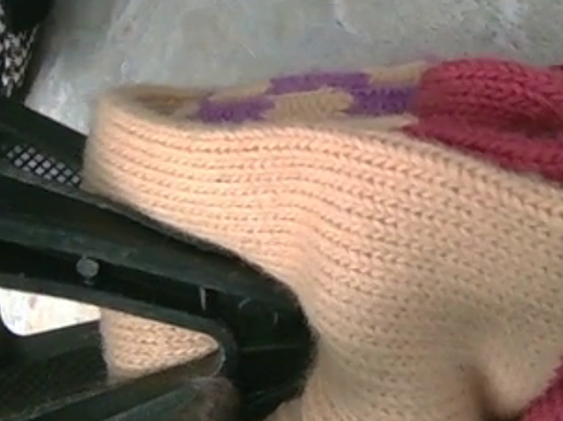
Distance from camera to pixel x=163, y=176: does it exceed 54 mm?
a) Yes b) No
a)
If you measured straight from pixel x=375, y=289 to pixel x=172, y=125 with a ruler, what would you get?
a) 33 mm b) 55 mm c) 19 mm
a)
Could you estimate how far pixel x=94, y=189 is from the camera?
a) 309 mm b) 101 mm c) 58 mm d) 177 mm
b)
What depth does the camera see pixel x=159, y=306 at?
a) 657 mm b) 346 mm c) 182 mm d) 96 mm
d)
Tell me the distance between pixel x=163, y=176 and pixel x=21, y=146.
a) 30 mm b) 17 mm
a)
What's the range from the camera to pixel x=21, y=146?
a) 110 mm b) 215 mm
a)
